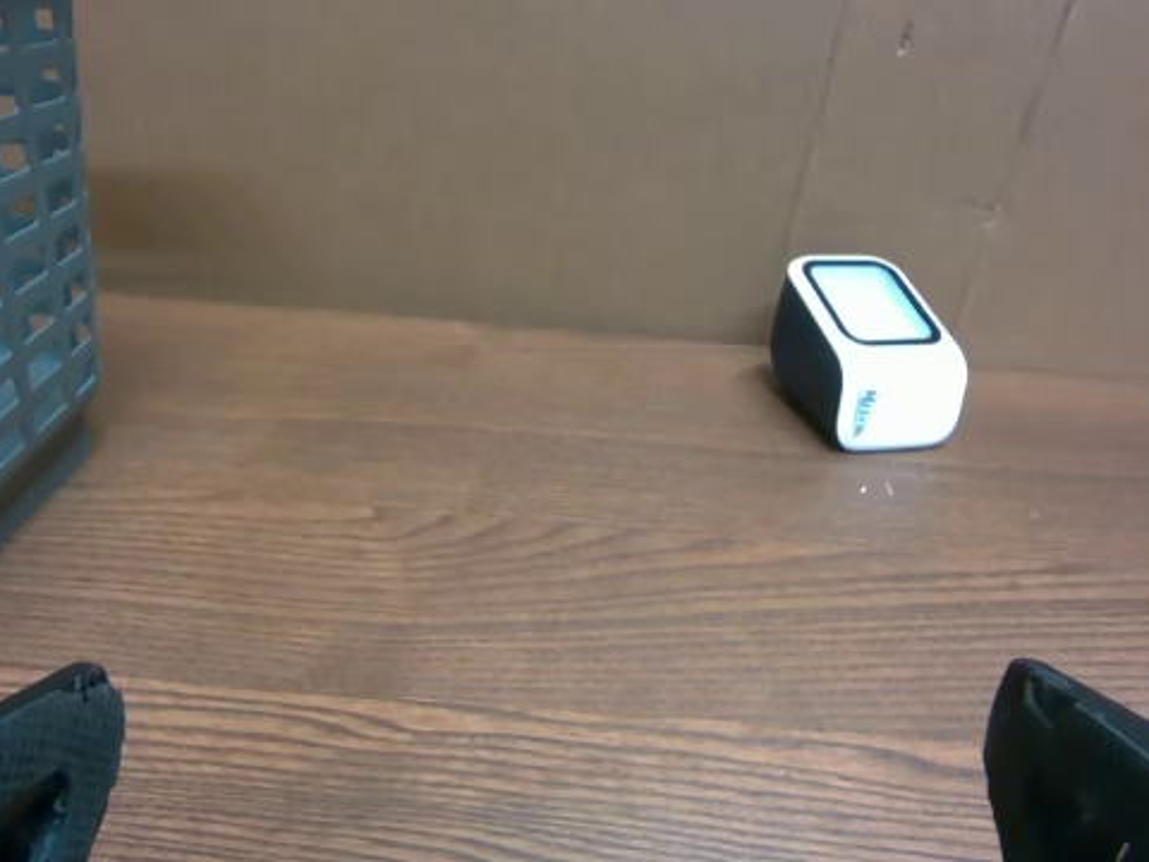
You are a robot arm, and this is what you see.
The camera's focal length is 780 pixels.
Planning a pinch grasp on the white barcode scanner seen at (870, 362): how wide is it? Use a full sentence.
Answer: The estimated width of the white barcode scanner seen at (870, 362) is 12.2 cm.
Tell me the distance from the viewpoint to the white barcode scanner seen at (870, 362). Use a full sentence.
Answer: The white barcode scanner seen at (870, 362) sits 46.6 cm from the camera.
